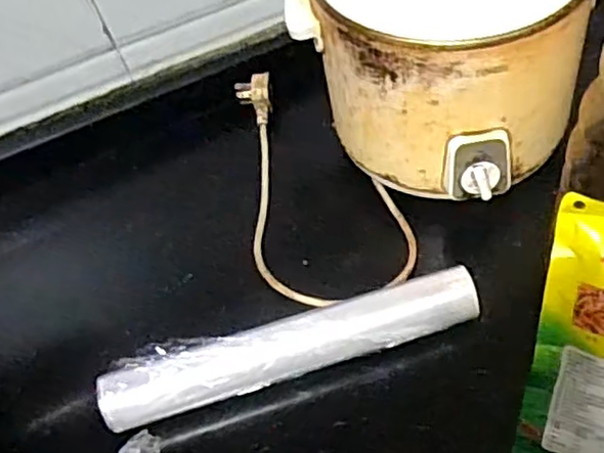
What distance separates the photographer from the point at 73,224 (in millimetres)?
757

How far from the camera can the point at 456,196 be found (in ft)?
1.92

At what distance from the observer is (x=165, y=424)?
1.738 ft

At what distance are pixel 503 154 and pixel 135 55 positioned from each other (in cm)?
37.7

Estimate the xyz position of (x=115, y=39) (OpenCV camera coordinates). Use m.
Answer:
(-0.172, -0.174, 0.696)

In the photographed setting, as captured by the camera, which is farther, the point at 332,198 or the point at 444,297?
the point at 332,198

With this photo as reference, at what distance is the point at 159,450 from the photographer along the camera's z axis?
515mm

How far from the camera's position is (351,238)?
0.87 meters

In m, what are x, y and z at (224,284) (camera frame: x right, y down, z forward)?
(-0.089, 0.072, 0.831)

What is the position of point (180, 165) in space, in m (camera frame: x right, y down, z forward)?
(-0.130, -0.065, 0.786)

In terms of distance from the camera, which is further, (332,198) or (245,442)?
(332,198)

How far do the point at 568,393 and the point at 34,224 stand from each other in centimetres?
55.6

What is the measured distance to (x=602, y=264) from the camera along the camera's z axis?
1.382 ft

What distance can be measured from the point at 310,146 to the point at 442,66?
33.4 centimetres

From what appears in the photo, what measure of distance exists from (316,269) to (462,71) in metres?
0.40

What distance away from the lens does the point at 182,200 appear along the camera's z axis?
796 mm

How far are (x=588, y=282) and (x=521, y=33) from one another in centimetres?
19.0

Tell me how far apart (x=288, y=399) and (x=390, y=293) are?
0.12m

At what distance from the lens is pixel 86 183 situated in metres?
0.76

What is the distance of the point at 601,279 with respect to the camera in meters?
0.42
